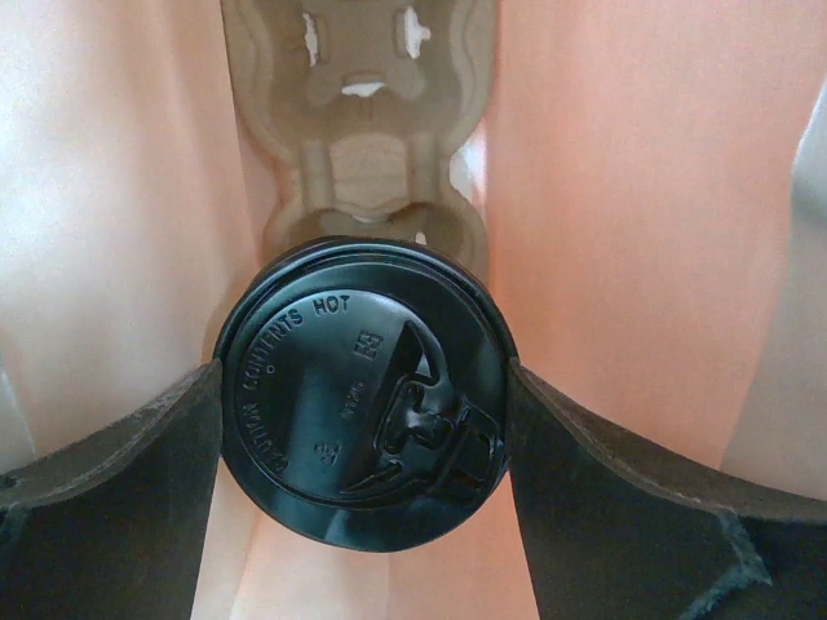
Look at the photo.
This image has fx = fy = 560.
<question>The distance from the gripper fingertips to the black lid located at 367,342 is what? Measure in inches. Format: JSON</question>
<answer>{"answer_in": 0.6}</answer>
